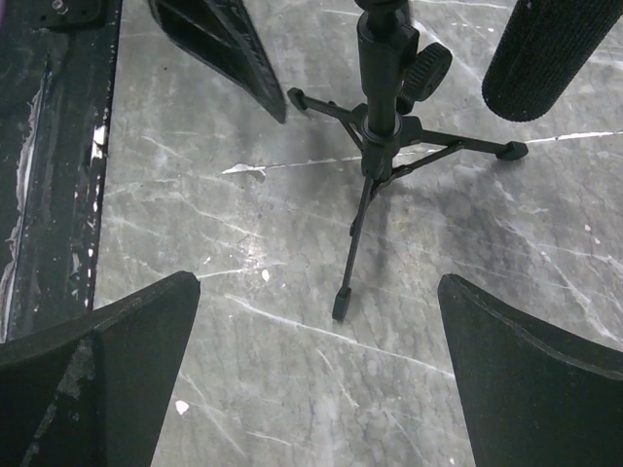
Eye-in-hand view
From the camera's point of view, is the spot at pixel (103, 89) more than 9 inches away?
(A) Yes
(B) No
A
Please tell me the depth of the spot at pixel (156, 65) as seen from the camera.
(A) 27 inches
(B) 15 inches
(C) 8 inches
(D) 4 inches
B
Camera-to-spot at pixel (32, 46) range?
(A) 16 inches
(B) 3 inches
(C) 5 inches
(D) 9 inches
A
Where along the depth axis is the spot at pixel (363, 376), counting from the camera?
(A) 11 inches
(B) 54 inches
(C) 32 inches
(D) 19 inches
A
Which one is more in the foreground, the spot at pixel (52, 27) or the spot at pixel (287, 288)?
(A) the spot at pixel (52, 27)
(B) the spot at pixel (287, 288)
B
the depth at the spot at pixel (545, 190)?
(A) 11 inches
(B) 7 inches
A
